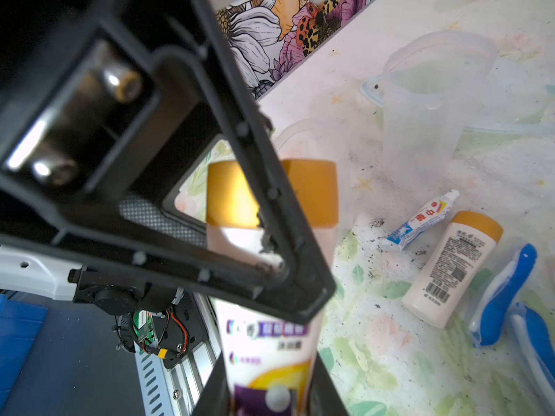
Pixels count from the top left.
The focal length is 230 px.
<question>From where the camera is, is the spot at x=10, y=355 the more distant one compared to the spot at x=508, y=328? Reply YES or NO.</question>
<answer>YES.</answer>
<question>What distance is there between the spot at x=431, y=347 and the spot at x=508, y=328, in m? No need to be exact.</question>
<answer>About 0.07 metres, straight-line.</answer>
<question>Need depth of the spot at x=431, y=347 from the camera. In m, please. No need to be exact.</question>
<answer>It's roughly 0.23 metres from the lens.</answer>
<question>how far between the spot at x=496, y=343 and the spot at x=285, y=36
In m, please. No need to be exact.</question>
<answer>Straight line: 0.62 metres.</answer>
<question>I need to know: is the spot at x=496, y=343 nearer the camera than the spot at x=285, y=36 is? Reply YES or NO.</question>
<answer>YES.</answer>
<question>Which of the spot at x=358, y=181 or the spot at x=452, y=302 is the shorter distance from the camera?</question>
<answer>The spot at x=452, y=302.</answer>
